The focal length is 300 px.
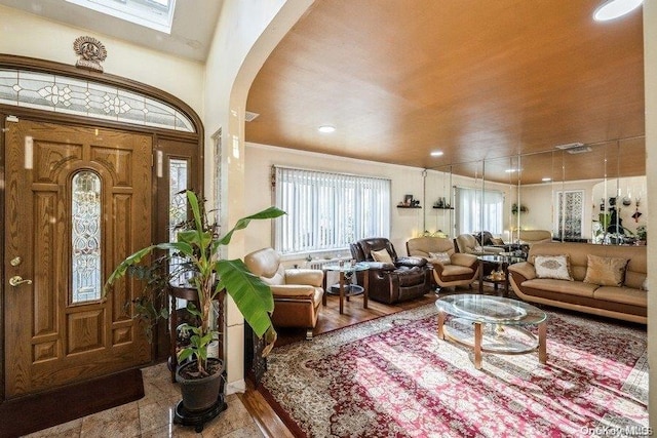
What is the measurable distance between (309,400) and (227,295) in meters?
0.99

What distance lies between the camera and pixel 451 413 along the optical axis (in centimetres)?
207

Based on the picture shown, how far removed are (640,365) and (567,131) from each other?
2.59 m

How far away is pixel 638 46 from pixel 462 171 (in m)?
4.91

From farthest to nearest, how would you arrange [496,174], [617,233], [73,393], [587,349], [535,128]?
[496,174]
[617,233]
[535,128]
[587,349]
[73,393]

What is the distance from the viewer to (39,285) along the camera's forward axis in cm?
227

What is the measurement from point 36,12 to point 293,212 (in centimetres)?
332

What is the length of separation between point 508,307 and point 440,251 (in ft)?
8.80

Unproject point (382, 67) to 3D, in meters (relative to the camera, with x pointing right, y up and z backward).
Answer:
(0.38, 1.08, -2.11)

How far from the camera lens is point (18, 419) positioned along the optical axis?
6.61ft

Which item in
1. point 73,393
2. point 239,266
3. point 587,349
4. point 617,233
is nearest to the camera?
point 239,266

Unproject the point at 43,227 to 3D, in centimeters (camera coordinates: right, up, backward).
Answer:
(-219, -6, -228)

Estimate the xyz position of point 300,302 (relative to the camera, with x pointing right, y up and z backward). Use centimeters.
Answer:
(-30, -89, -317)

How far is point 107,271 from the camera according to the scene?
2496mm

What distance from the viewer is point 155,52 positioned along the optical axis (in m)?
2.66

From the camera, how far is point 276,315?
10.7 feet

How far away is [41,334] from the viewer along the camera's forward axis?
228 cm

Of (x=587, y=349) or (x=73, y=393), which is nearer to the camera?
(x=73, y=393)

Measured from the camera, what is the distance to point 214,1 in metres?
2.23

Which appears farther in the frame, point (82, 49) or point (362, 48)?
point (82, 49)

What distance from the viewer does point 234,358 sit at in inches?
90.6

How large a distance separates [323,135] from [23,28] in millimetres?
2804

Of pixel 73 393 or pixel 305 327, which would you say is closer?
pixel 73 393
